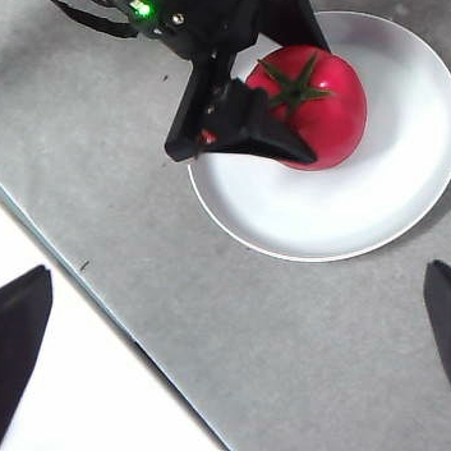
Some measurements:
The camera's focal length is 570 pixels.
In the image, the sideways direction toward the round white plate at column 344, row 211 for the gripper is right.
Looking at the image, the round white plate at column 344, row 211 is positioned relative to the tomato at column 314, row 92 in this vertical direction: down.
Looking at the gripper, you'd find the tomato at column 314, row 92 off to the right in this shot.
